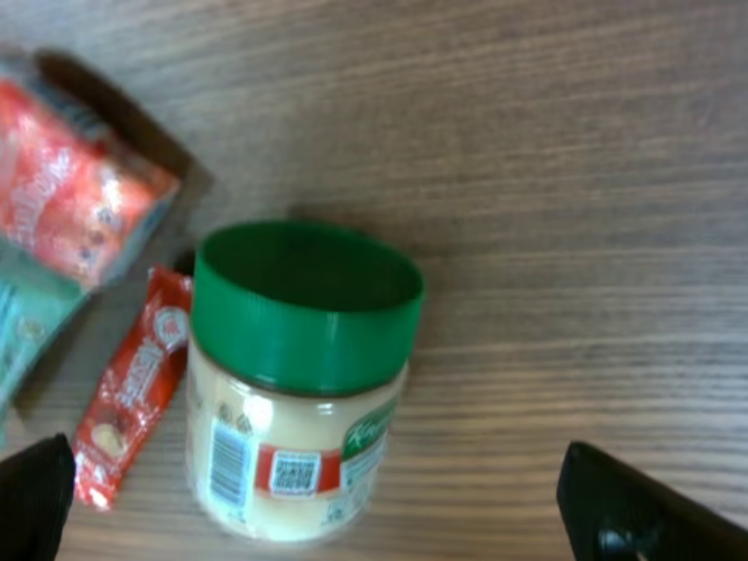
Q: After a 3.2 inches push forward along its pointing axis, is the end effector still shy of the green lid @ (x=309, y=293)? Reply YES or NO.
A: NO.
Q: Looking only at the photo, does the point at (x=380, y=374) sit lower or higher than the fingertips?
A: Higher.
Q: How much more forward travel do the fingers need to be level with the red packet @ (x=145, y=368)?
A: Roughly 98 millimeters.
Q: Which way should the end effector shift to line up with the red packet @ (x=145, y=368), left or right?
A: Left.
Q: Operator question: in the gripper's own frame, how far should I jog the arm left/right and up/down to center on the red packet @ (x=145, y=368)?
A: Left 69 millimeters, down 46 millimeters.
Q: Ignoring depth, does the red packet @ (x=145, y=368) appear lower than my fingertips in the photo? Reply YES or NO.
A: NO.
